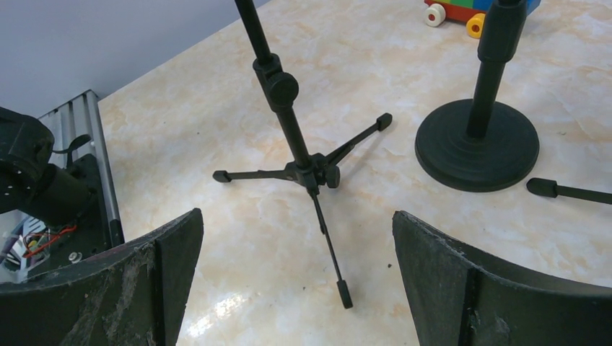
Prompt: Is the fingertip distance to the long-legged tripod stand near (313, 171) shorter than 7.7 cm?
Response: no

Prompt: Does the TCP fall short of the round-base stand near (478, 165) after 5.3 cm along its heading?
Response: yes

Prompt: How much do the fingers need to go left or right to get in line with the round-base stand near (478, 165)? Measure in centimetres.
Response: right 16.3

